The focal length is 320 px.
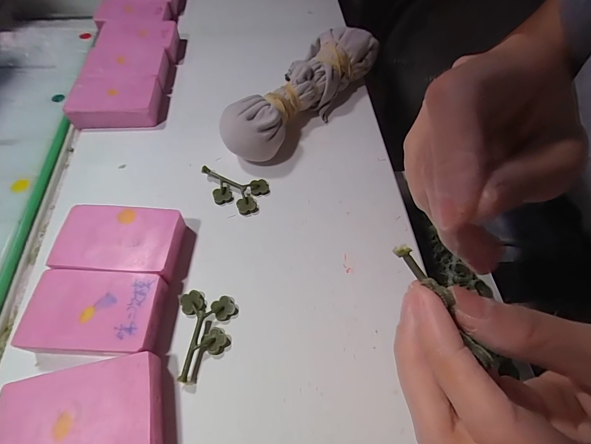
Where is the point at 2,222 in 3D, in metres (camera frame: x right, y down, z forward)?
(-0.194, 0.000, 0.206)

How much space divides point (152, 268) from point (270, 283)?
72 mm

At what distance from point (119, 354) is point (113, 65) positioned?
0.254m

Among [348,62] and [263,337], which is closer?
[263,337]

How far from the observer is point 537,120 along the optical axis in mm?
117

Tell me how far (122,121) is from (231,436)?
0.809ft

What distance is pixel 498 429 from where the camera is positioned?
0.283 feet

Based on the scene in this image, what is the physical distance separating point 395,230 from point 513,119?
0.388ft

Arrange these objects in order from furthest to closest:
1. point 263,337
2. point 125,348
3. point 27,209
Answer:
point 27,209 > point 263,337 > point 125,348

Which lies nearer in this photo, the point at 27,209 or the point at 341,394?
the point at 341,394

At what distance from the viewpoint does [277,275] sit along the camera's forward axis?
0.205 meters

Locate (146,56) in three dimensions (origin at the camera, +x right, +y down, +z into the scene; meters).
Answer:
(-0.139, -0.153, 0.296)

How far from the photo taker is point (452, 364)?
9.4 centimetres

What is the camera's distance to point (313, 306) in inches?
7.71

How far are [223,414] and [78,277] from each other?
112mm

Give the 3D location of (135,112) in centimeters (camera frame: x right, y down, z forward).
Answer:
(-13.0, -8.9, 25.7)

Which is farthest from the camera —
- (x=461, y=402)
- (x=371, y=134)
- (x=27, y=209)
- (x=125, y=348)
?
(x=371, y=134)

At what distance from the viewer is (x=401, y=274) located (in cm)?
20.8

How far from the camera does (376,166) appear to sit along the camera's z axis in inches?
10.18

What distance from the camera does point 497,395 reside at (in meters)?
0.090

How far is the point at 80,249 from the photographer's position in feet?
0.617

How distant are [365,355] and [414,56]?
0.897 m
